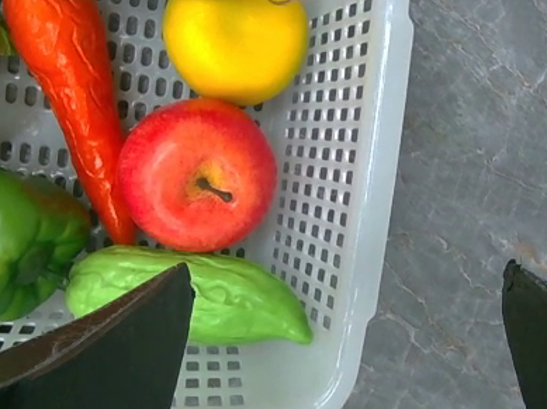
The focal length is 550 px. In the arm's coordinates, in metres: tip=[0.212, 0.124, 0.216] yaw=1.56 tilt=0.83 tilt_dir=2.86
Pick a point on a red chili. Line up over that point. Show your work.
Red chili: at (54, 20)
Going straight down, the gripper lands at: (257, 220)
Error right in the image ≈ -0.101 m
Error up in the image ≈ 0.103 m
Image right, in the arm's axes = (cos(yaw), sin(yaw)) = (cos(1.56), sin(1.56)) = (0.011, 1.000)
Image up, in the arm's axes = (-sin(yaw), cos(yaw)) = (-1.000, 0.011)
Move = error right × image right + error up × image up = -0.101 × (0.011, 1.000) + 0.103 × (-1.000, 0.011) = (-0.104, -0.100) m
Goal = tip + move = (0.212, 0.124) + (-0.104, -0.100) = (0.108, 0.024) m
Length of the move = √((-0.104)² + (-0.100)²) = 0.144 m
Lined up already (within 0.02 m)? 0.144 ≥ 0.02, so no
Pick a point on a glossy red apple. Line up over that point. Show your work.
Glossy red apple: at (197, 167)
Going straight down, the gripper lands at: (257, 220)
Error right in the image ≈ -0.036 m
Error up in the image ≈ 0.032 m
Image right, in the arm's axes = (cos(yaw), sin(yaw)) = (cos(1.56), sin(1.56)) = (0.011, 1.000)
Image up, in the arm's axes = (-sin(yaw), cos(yaw)) = (-1.000, 0.011)
Move = error right × image right + error up × image up = -0.036 × (0.011, 1.000) + 0.032 × (-1.000, 0.011) = (-0.032, -0.036) m
Goal = tip + move = (0.212, 0.124) + (-0.032, -0.036) = (0.180, 0.088) m
Length of the move = √((-0.032)² + (-0.036)²) = 0.048 m
Lined up already (within 0.02 m)? 0.048 ≥ 0.02, so no
